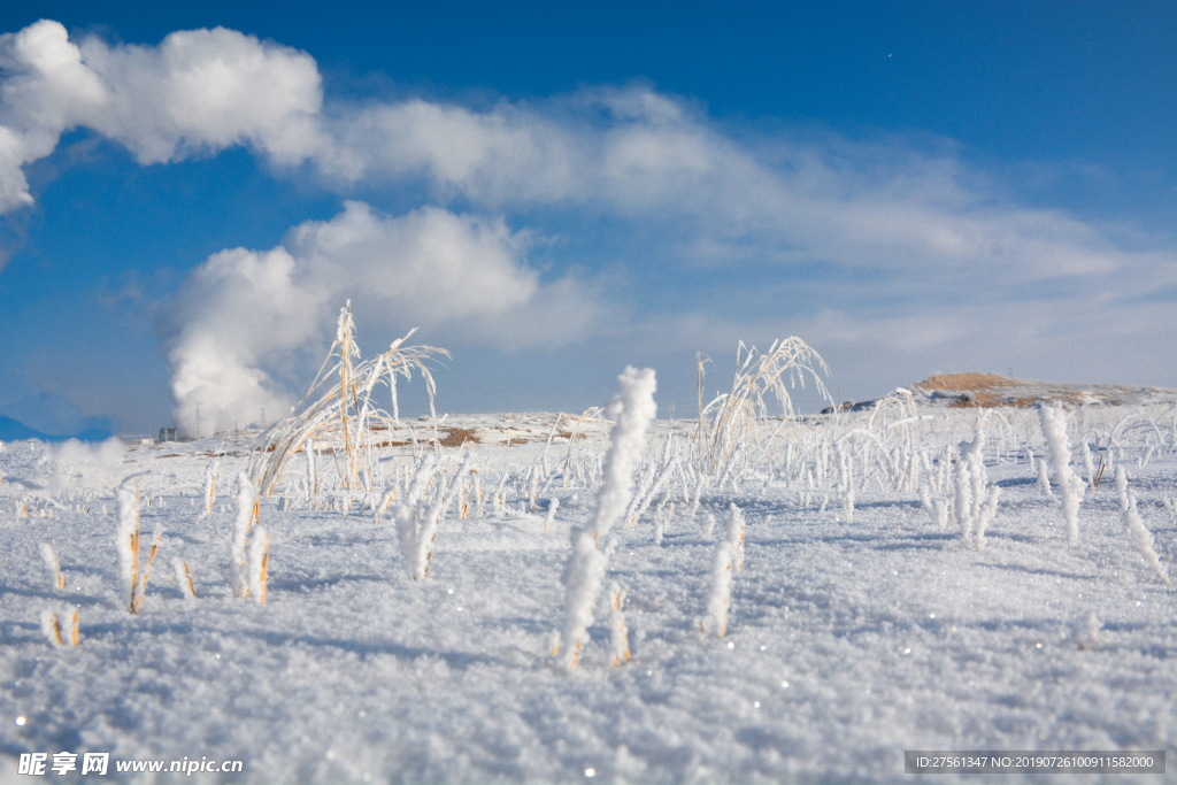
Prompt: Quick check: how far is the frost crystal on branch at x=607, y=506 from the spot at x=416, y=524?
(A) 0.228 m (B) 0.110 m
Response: (A)

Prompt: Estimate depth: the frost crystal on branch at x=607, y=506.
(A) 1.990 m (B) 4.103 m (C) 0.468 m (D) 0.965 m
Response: (C)

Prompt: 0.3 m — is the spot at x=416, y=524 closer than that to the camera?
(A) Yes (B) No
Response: (B)

